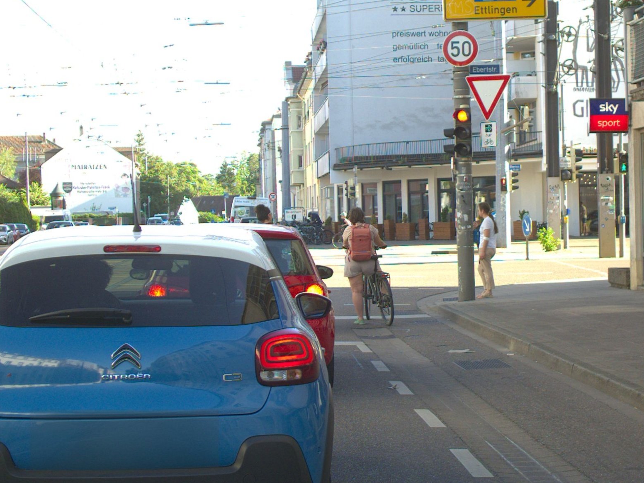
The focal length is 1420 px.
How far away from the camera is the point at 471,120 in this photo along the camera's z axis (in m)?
74.2

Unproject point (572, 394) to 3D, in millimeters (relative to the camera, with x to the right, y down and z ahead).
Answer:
(2128, 1290, 12037)

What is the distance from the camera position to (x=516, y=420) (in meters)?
10.8

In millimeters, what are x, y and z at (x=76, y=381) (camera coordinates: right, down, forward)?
(-966, 547, 5602)

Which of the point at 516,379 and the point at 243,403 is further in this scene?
the point at 516,379

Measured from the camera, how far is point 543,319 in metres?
18.2

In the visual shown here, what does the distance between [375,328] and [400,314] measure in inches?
72.7

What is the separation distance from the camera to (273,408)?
570cm

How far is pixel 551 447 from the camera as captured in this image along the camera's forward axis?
954 centimetres

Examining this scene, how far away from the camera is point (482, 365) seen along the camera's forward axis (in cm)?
1463

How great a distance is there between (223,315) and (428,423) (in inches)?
204

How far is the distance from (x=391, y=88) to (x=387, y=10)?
4.06 meters

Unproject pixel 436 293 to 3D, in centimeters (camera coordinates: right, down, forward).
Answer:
(216, 96, 2668)

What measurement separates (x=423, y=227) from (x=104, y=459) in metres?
62.2

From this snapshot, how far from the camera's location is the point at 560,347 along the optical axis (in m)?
14.8

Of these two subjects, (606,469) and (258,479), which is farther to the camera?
(606,469)

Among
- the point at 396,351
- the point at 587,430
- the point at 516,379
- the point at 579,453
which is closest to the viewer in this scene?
the point at 579,453

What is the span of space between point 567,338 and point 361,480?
7.89 meters

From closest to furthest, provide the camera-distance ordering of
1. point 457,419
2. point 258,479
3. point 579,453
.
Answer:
point 258,479 → point 579,453 → point 457,419

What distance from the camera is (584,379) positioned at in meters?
13.0

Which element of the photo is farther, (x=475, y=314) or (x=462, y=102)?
(x=462, y=102)

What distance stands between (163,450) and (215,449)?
0.67ft

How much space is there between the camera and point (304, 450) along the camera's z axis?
5.71m
